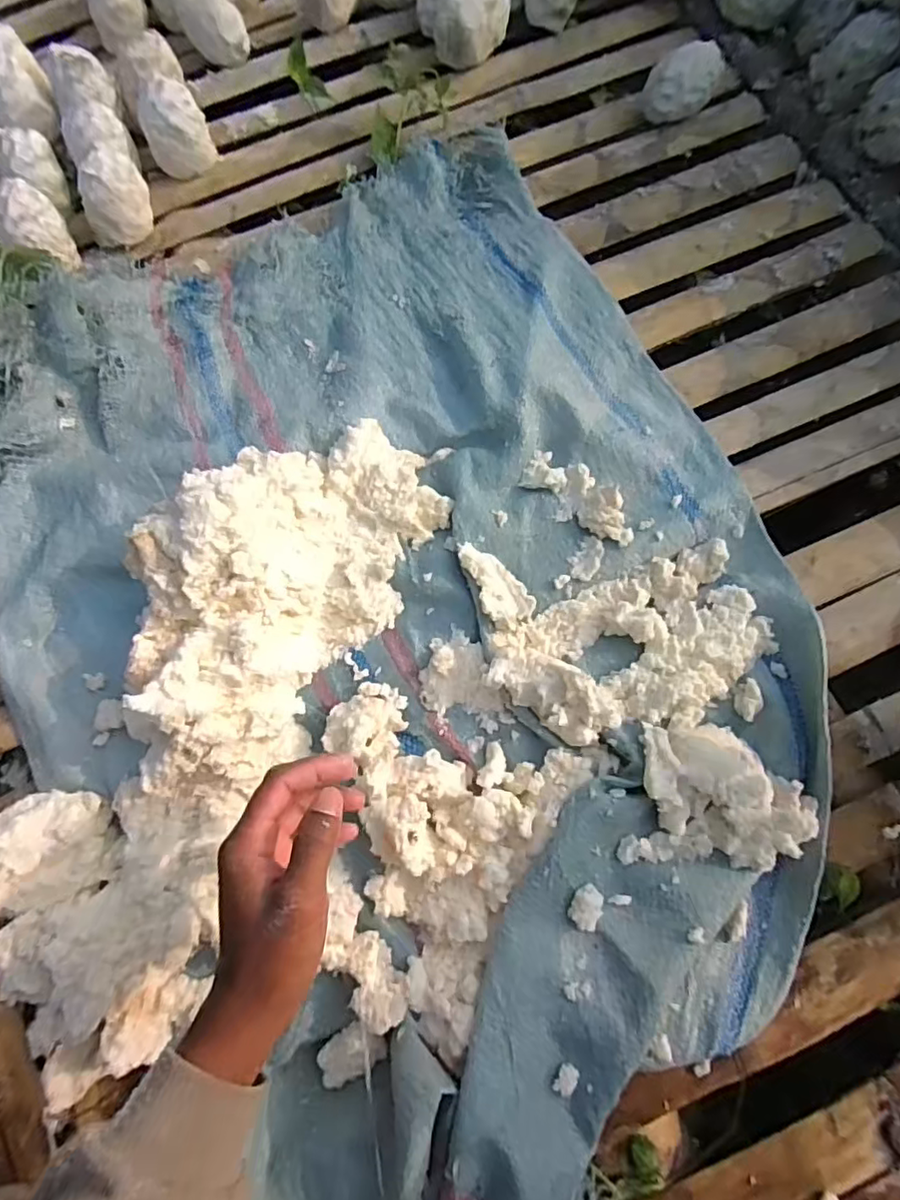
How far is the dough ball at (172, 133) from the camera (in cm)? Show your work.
Edge pixels: (153, 74), (198, 177)
True size ≈ 12.1 cm
Size in pixels = √((198 - 153)² + (177 - 74)²) = 112 px
Focal length ≈ 600 px
Depth = focal length · true size / size in pixels = 600 · 12.1 / 112 = 64.8 cm
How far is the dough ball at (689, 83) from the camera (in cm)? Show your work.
Edge pixels: (684, 44), (684, 119)
True size ≈ 8.0 cm
Size in pixels = 119 - 44 = 75 px
Depth = focal length · true size / size in pixels = 600 · 8.0 / 75 = 64.0 cm
